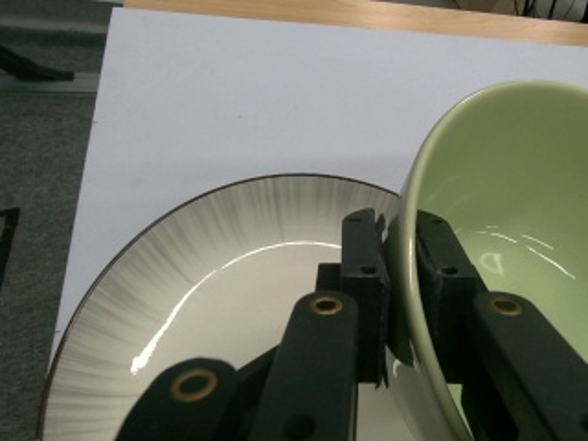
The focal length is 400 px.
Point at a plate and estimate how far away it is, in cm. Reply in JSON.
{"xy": [192, 296], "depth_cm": 17.5}
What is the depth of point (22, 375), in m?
0.666
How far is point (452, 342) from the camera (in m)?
0.075
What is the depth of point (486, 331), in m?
0.064
